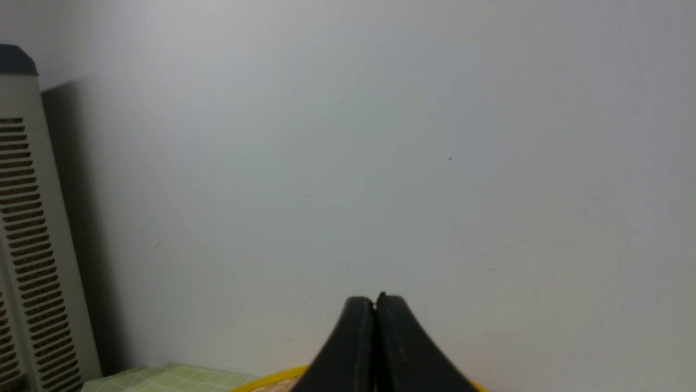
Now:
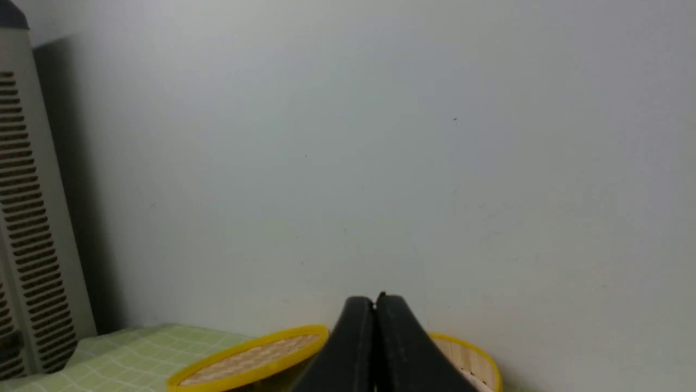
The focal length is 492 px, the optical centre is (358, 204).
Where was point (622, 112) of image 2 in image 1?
[615, 152]
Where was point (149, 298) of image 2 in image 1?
[153, 337]
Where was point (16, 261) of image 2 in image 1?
[23, 305]
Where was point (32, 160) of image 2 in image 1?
[40, 204]
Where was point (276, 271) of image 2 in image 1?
[280, 310]
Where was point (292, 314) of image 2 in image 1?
[297, 353]
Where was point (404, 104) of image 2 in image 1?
[404, 146]
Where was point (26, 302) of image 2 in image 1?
[32, 346]
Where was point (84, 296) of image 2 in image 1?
[89, 337]
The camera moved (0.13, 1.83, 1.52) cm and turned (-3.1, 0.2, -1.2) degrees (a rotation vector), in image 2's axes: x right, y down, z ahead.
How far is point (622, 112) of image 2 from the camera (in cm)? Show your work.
Same point in image 1: (615, 152)
Lens distortion: small
Corrected for the turn = (615, 152) rotated by (3.1, -0.2, 1.2) degrees = (616, 130)
Parallax in y = 130 - 112 = 18 px
Pixels from centre = 130 - 204 = -74 px
Depth = (focal length · move down - pixels from centre · move ahead) / parallax = (492 · 1.83 - (-74) · 1.52) / 18 = (900.36 - (-112.48)) / 18 = 1012.84 / 18 = 56.3 cm
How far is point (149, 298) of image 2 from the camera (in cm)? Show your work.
Same point in image 1: (153, 337)
Lens distortion: small
Corrected for the turn = (153, 337) rotated by (3.1, -0.2, 1.2) degrees = (151, 305)
Parallax in y = 305 - 298 = 7 px, too small to triangulate
Estimated depth ≈ 110.4 cm
